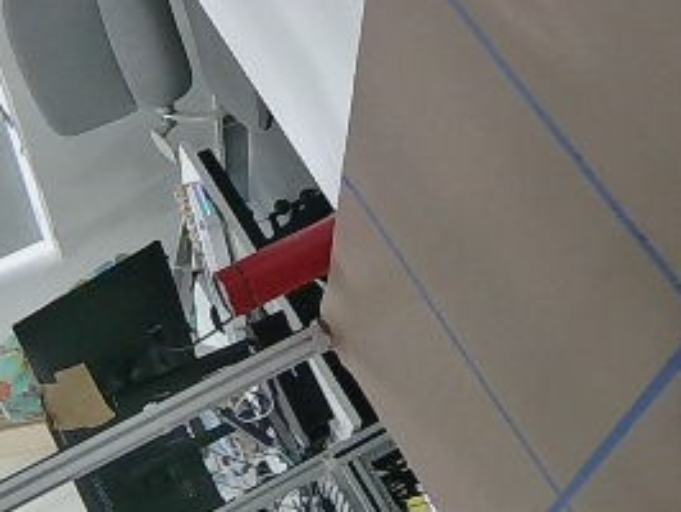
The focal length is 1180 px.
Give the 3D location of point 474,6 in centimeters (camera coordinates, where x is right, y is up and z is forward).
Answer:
(9.6, 17.8, 83.7)

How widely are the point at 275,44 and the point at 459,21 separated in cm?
76.6

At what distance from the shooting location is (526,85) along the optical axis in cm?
82.2

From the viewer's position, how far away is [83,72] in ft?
10.493

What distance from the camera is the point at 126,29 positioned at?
312.6 centimetres

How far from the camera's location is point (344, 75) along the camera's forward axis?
1418mm

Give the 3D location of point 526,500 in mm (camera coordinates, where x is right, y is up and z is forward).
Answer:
(186, -245, 1205)

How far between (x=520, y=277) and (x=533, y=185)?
11.6 cm

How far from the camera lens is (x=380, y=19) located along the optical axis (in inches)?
39.06

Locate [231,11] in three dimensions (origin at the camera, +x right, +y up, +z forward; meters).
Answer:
(-0.158, 0.356, 1.704)

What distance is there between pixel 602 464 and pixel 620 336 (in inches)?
6.92

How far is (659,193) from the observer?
0.736 metres

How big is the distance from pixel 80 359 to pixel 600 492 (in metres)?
1.510

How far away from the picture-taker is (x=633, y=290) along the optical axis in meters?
0.822

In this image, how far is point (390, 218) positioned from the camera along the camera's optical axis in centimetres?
118.8

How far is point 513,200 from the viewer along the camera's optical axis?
36.43 inches

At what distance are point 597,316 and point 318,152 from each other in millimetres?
814

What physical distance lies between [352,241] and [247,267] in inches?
7.94
